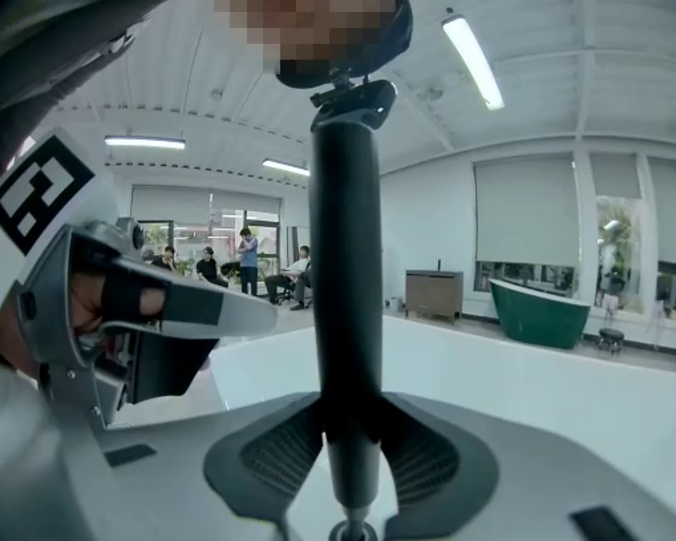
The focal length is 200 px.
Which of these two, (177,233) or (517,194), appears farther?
(177,233)

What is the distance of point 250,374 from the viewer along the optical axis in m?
0.42

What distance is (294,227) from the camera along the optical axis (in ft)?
16.68

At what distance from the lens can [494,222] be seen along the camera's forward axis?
2.48 meters

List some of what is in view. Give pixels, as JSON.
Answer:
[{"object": "round holder", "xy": [351, 539]}]

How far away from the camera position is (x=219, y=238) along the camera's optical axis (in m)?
4.39

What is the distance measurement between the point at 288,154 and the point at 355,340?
4258 mm

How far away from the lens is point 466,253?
9.132 feet

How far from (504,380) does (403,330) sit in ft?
1.29

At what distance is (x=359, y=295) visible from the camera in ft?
0.27

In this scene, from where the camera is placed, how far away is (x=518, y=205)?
221.6 cm

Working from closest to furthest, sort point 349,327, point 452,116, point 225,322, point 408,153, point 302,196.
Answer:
1. point 349,327
2. point 225,322
3. point 452,116
4. point 408,153
5. point 302,196

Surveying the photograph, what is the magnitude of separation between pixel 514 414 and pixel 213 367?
2.613 ft

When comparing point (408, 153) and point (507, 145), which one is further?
point (408, 153)

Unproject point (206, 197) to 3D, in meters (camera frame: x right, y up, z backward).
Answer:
(-2.970, 1.690, -4.112)

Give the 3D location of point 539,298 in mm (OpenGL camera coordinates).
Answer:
(2026, -229, -1454)

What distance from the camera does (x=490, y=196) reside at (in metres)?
2.50

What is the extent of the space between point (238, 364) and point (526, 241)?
11.228ft
